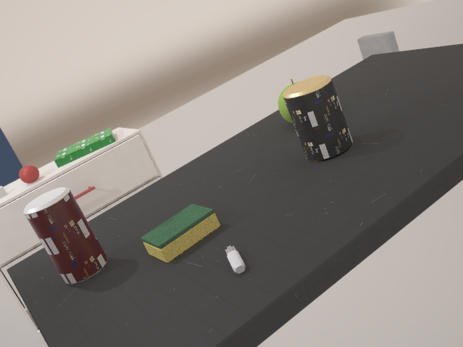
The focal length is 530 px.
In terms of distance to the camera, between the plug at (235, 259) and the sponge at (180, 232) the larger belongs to the sponge.
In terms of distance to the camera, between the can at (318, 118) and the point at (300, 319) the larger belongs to the point at (300, 319).
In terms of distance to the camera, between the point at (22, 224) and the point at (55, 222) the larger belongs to the point at (22, 224).
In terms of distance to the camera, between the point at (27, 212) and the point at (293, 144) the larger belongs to the point at (293, 144).
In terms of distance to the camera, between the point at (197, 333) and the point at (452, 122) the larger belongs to the point at (452, 122).
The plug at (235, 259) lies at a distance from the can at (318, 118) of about 10.4 inches.
